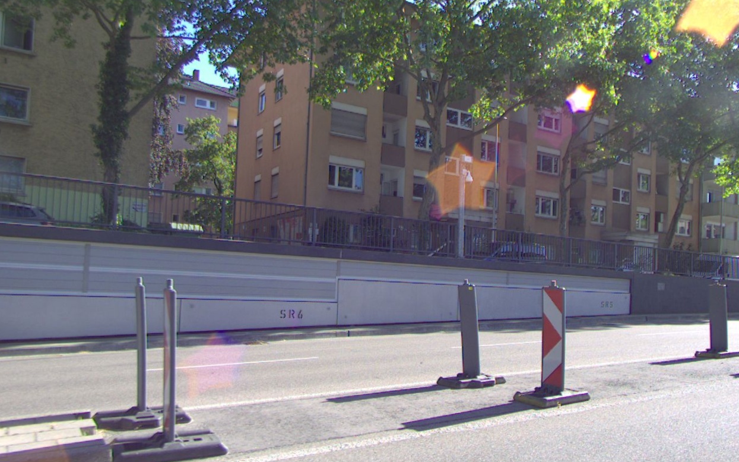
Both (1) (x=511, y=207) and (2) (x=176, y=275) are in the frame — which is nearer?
(2) (x=176, y=275)

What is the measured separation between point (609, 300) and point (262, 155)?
2248 cm

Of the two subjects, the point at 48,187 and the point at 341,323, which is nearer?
the point at 341,323

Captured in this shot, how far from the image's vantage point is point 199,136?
59790 millimetres

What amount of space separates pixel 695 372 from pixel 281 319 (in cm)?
923

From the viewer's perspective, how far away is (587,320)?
18.2 meters

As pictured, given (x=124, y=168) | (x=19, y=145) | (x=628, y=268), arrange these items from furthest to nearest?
(x=124, y=168) > (x=19, y=145) > (x=628, y=268)

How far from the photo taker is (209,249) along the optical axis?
532 inches

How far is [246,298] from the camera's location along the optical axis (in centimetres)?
1387

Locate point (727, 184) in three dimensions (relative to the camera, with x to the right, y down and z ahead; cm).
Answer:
(2615, -324, 4310)

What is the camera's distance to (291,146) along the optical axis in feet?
105

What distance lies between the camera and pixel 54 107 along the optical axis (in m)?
24.3

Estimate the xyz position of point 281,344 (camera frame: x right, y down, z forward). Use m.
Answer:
(-1.78, 2.20, 11.73)

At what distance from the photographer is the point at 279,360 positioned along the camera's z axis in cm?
942

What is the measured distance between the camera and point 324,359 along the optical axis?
925 cm

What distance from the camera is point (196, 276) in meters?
13.3

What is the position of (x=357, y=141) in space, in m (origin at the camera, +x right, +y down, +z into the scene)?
(-0.63, -4.59, 31.44)

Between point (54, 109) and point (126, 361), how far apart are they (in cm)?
1890

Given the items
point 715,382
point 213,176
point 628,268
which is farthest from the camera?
point 213,176

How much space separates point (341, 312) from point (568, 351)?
6562 mm

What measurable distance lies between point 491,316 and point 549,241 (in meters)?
22.8

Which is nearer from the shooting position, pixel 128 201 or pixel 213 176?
pixel 128 201

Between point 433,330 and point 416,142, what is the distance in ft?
66.3
